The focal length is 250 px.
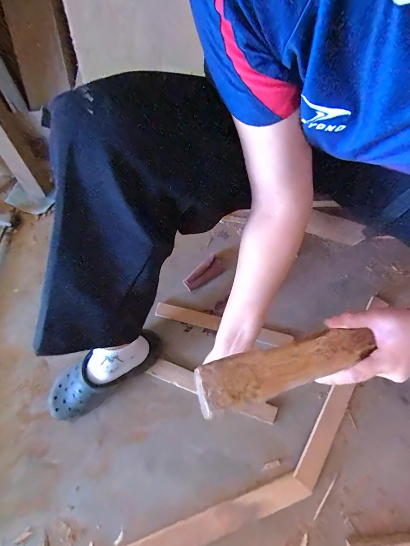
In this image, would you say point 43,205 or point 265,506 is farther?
point 43,205

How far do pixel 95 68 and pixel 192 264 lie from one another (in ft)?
1.407

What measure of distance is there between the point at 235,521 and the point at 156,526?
0.148 meters

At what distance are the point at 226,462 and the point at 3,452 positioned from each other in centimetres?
45.4

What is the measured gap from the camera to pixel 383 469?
51.5 centimetres

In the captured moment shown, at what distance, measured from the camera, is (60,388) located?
0.507 meters

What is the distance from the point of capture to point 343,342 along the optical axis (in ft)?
0.964

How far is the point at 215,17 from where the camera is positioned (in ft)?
0.565

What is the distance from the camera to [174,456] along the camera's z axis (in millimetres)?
501

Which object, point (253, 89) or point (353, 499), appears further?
point (353, 499)

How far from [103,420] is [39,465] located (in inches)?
5.83

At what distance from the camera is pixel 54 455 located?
1.670 feet

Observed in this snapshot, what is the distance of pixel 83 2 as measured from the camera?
1.283 ft

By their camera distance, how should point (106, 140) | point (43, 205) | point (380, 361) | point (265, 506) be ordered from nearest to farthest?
point (106, 140), point (380, 361), point (265, 506), point (43, 205)

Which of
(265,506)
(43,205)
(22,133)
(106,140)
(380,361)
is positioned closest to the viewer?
(106,140)

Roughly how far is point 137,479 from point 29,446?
23.7cm

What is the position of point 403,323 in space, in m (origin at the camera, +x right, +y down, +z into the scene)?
(0.232, 0.059, 0.292)

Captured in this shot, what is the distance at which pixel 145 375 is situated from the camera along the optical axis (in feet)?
1.807

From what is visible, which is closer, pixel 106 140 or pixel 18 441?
pixel 106 140

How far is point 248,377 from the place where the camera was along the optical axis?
259 millimetres

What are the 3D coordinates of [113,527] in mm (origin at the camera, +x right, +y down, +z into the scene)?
(-171, 477, 467)

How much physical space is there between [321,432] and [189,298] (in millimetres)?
393

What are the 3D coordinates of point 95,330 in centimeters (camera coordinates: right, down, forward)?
(-16.1, 8.4, 36.6)
